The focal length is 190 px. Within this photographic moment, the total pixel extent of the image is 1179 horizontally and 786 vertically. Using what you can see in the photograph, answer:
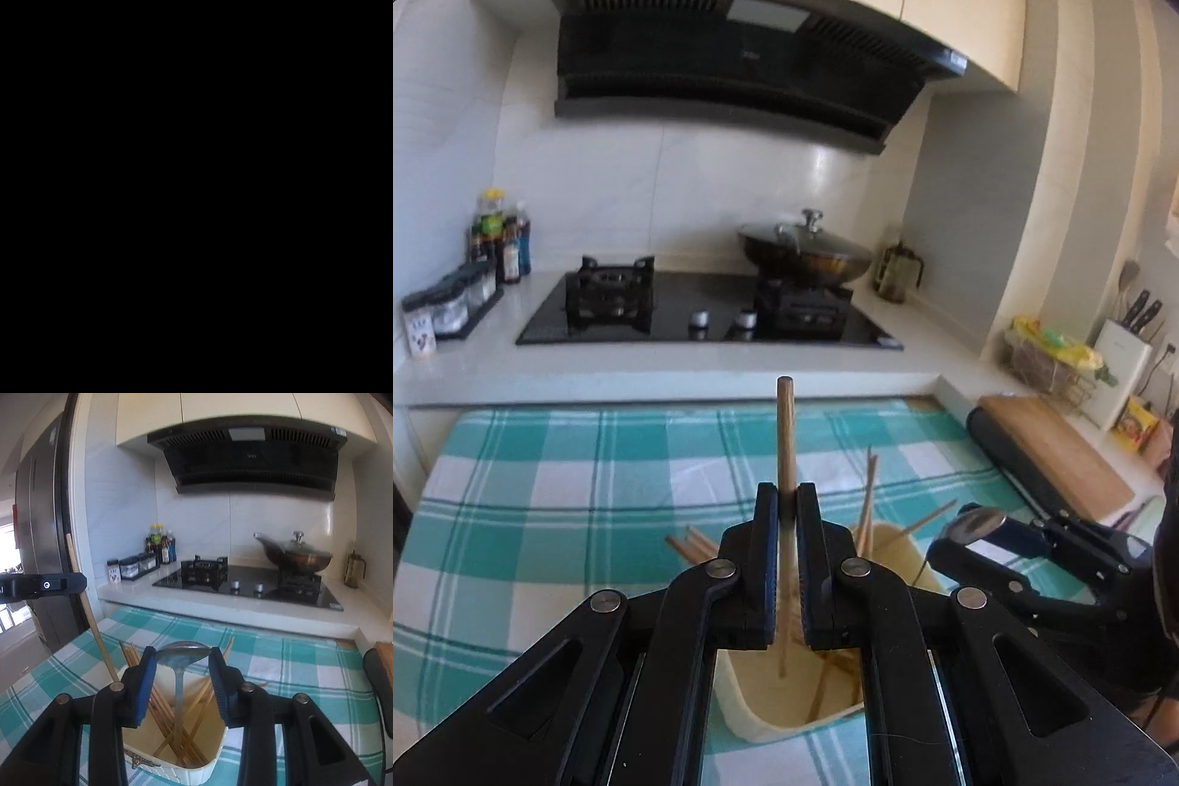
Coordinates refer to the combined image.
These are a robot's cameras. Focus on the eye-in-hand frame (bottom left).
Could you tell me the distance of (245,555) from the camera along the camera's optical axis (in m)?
1.046

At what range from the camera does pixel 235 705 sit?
0.070 m

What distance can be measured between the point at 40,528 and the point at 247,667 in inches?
46.01

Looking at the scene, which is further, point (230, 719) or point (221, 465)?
point (221, 465)

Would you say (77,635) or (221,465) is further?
(77,635)

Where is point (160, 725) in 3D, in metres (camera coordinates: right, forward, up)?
(-0.047, 0.202, -0.188)

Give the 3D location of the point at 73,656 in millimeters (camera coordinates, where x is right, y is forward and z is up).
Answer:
(-341, 409, -182)

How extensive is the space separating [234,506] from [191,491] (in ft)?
0.838

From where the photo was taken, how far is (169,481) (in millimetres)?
1038

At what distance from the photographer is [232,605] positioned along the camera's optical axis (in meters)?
0.563

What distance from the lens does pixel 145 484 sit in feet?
3.182

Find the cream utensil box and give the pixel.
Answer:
(209, 764)

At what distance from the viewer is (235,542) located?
1.045 metres

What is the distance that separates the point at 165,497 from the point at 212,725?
119.8 centimetres

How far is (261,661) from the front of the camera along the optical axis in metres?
0.404

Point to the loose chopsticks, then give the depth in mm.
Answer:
[167, 720], 207 mm

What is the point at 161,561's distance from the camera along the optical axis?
109.2 centimetres

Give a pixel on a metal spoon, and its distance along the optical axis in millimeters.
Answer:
(183, 653), 123 millimeters

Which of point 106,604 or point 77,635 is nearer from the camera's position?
point 106,604

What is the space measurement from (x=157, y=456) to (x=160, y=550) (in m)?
0.647
